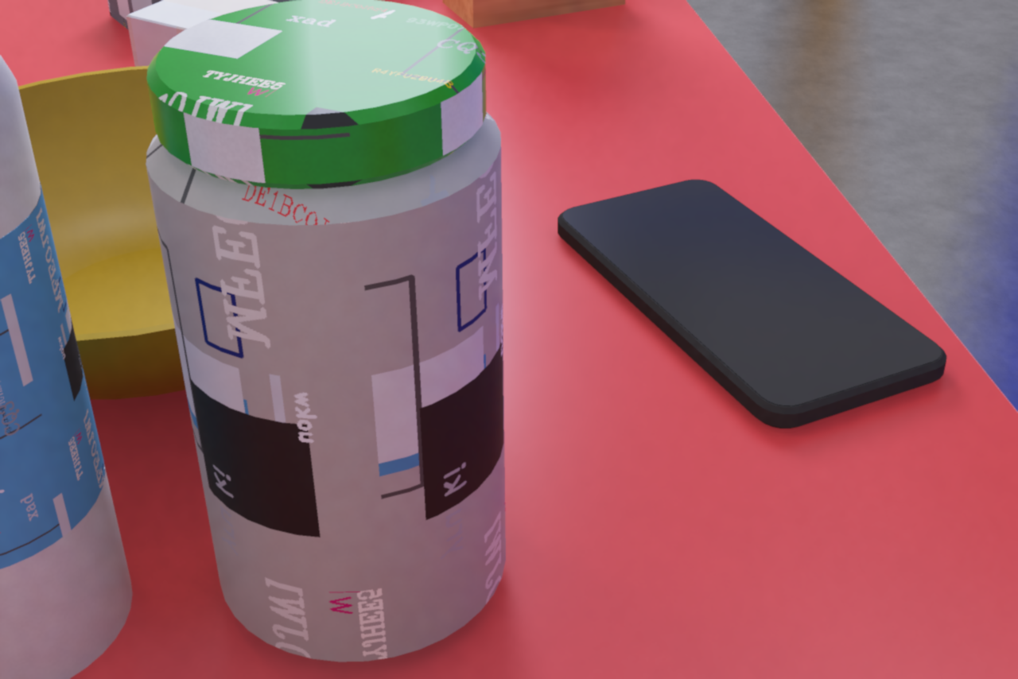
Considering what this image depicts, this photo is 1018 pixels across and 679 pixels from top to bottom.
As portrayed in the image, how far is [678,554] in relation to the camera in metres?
0.344

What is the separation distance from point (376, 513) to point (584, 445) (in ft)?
0.375

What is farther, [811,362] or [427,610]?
[811,362]

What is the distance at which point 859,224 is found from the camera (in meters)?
0.497

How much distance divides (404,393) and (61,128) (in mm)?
280

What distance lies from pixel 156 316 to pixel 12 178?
186mm

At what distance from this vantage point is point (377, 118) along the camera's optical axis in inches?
9.33

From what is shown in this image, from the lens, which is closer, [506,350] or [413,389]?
[413,389]

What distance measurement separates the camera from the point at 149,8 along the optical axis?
0.623 metres

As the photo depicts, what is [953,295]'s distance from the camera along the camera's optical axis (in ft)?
6.642

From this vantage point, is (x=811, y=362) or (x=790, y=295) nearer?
(x=811, y=362)

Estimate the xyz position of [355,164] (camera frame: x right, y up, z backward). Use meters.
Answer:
(-0.028, 0.032, -0.240)

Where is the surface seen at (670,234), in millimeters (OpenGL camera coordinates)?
(59, 39, -475)

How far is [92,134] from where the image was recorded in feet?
1.617

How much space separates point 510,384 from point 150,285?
138 millimetres

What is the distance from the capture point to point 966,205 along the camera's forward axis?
7.467 feet

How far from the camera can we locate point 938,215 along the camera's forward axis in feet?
7.372

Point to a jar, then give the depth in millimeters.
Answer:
[338,316], 253 millimeters
